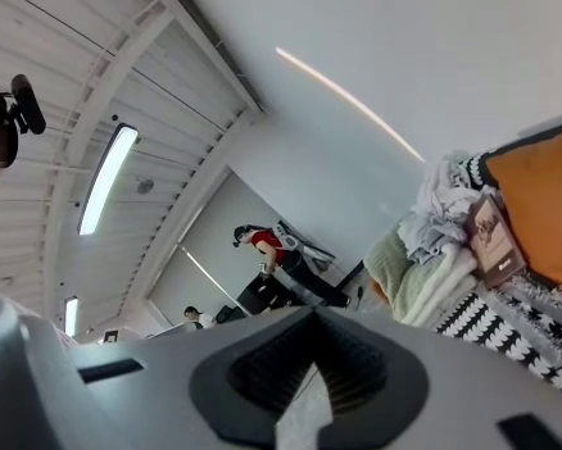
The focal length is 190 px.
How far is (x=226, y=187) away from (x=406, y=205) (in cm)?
246.2

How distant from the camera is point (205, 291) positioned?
3201mm

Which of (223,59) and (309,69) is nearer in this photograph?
(309,69)

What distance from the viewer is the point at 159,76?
133.9 centimetres

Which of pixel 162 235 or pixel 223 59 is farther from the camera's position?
pixel 162 235

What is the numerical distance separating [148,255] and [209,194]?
1.640 metres

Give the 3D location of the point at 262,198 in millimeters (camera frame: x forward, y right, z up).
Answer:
(2639, -257, 364)

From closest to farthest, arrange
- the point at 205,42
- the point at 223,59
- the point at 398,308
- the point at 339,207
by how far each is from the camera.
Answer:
the point at 398,308
the point at 205,42
the point at 223,59
the point at 339,207

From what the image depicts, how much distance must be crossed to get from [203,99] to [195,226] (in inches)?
76.32

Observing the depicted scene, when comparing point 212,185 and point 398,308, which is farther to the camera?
point 212,185

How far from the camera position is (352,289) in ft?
7.194

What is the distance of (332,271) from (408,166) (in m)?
1.798

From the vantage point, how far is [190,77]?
1.573 m

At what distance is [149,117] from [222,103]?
3.033ft

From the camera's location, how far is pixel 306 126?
76.37 inches

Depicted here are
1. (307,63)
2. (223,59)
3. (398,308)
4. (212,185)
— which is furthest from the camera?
(212,185)

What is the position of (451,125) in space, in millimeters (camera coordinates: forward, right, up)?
(442, 552, 331)

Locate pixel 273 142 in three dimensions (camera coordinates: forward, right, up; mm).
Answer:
(2534, -117, 1118)

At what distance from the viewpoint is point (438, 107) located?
43.3 cm

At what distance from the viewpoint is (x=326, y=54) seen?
2.131 feet

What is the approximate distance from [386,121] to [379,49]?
38.6 centimetres

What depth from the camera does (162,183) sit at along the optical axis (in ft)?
7.981

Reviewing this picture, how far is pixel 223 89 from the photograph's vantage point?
78.27 inches
